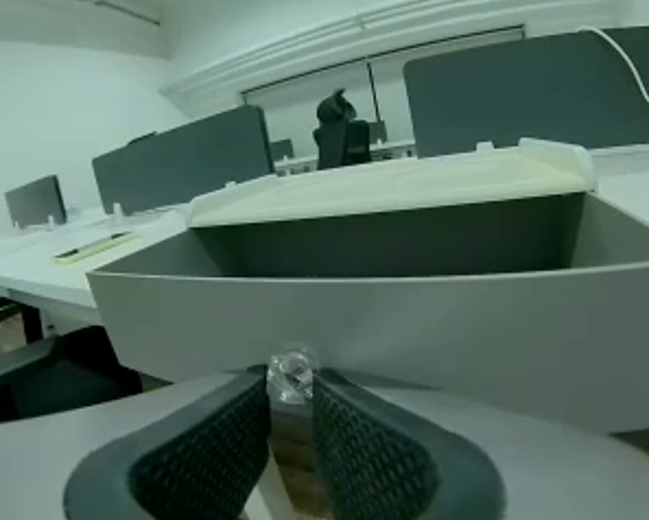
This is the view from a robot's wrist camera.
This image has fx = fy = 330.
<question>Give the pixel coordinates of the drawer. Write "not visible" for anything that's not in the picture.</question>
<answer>x=411, y=298</answer>
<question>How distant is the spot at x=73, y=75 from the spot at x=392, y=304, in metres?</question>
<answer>3.95</answer>
